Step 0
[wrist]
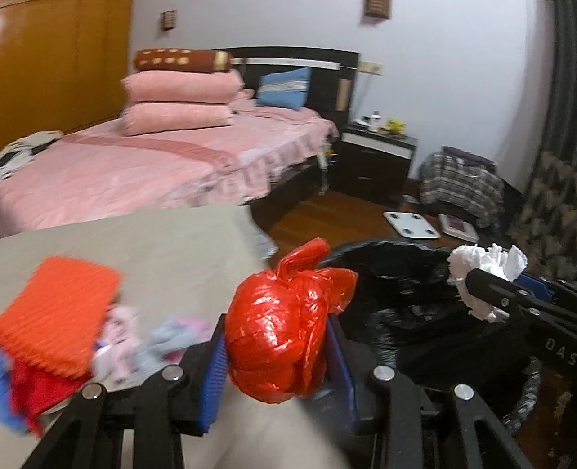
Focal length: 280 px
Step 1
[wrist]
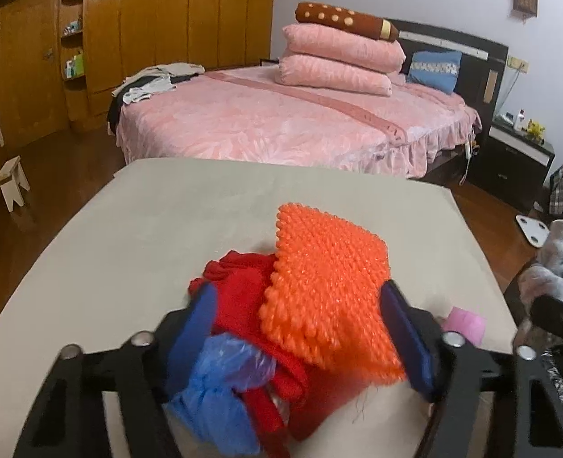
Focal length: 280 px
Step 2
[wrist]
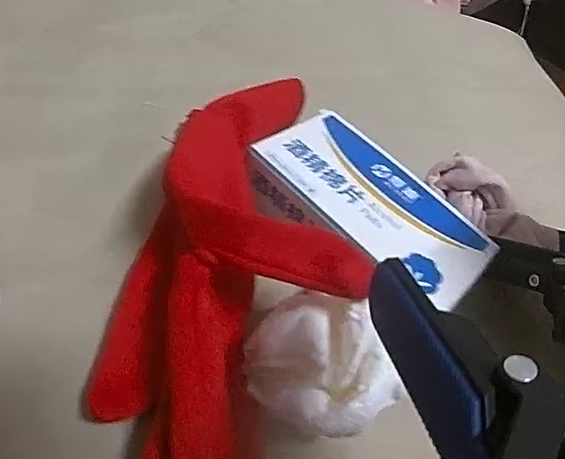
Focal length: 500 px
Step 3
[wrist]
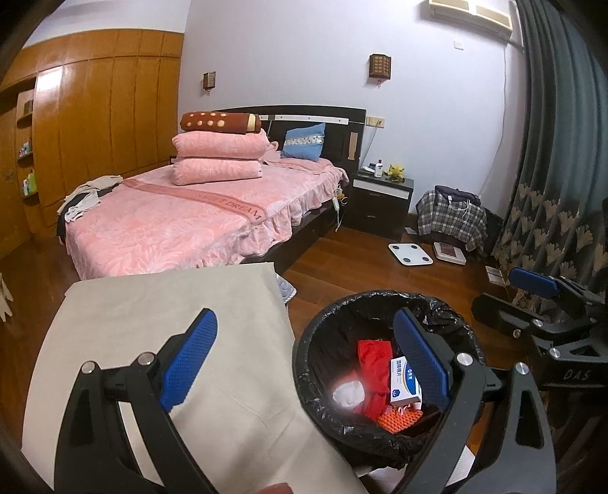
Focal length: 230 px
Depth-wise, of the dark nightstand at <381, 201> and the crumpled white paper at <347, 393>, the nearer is the crumpled white paper.
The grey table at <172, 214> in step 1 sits 33.6 centimetres from the camera.
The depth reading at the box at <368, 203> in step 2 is 19.7 centimetres.
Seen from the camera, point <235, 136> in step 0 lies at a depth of 123.9 centimetres.
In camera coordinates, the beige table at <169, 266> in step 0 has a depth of 34.3 centimetres.
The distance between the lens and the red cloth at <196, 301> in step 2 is 15.4 centimetres.
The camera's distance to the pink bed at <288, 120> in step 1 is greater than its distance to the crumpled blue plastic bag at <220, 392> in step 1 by 67.8 centimetres.
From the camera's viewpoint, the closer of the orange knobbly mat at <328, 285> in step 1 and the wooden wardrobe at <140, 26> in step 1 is the orange knobbly mat.
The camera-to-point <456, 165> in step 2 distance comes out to 22.9 centimetres.
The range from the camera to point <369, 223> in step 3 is 187.8 centimetres.
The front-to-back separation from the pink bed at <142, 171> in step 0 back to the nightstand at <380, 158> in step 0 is 88.9 centimetres.
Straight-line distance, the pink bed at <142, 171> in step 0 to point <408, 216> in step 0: 154.3 centimetres.
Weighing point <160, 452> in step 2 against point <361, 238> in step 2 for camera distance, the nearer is point <160, 452> in step 2.
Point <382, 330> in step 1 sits 14.1 centimetres from the camera.
